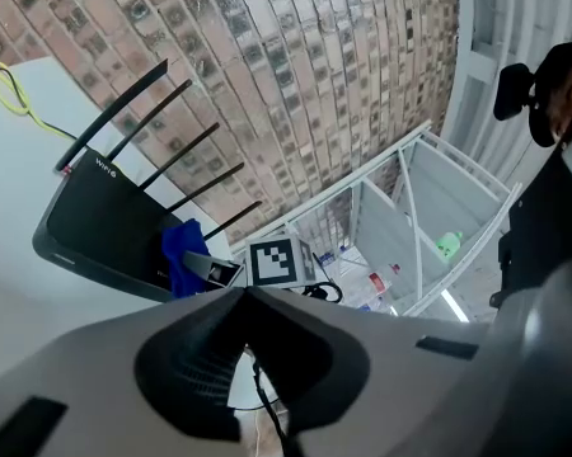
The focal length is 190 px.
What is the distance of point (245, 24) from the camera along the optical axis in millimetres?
291

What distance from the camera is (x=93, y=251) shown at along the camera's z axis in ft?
0.49

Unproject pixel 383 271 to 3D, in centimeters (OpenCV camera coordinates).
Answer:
(49.0, 22.3, 96.6)

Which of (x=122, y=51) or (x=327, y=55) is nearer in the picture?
(x=122, y=51)

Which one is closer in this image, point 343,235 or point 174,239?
point 174,239

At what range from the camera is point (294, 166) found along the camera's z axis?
0.75m

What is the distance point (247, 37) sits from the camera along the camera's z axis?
0.32 m

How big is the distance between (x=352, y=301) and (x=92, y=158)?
1063 mm

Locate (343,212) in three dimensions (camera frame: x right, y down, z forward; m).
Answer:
(0.391, -0.100, 1.303)

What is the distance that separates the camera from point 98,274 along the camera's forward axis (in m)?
0.16

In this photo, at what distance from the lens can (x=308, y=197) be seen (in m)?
0.96

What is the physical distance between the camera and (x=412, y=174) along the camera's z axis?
3.930 ft

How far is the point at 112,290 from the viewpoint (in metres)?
0.20

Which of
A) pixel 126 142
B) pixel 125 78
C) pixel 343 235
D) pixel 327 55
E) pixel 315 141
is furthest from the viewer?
pixel 343 235

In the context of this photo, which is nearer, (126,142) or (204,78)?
(126,142)

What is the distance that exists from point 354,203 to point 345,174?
10.88 inches

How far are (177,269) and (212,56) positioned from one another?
0.48 m

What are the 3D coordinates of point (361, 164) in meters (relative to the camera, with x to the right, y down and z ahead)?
(0.411, -0.326, 0.976)

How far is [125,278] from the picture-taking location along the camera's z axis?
188 millimetres

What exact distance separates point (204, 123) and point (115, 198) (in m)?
0.35

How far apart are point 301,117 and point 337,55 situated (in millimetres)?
240

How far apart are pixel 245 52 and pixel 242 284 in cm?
52.0

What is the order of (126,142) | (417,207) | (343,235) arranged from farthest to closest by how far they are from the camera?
1. (343,235)
2. (417,207)
3. (126,142)
